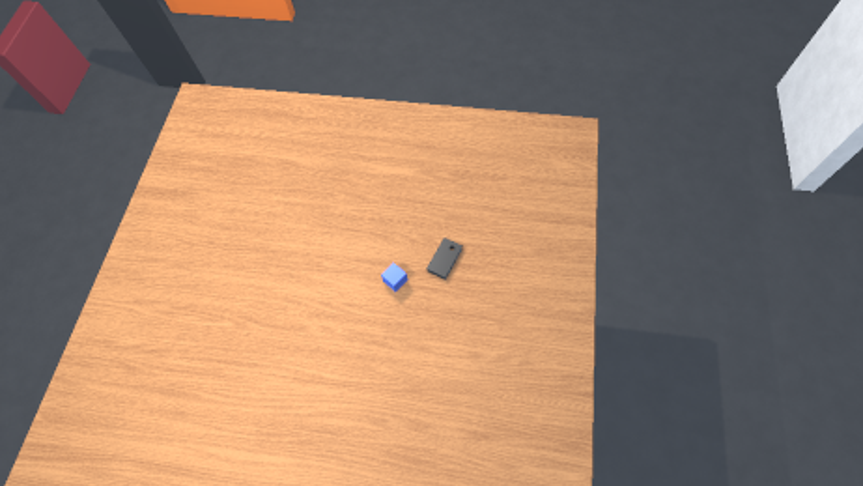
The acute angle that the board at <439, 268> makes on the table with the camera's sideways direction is 62°.
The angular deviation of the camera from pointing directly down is 26°.
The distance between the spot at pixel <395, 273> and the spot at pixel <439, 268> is 88 mm.
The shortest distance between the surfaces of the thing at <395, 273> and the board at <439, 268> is 40 mm.
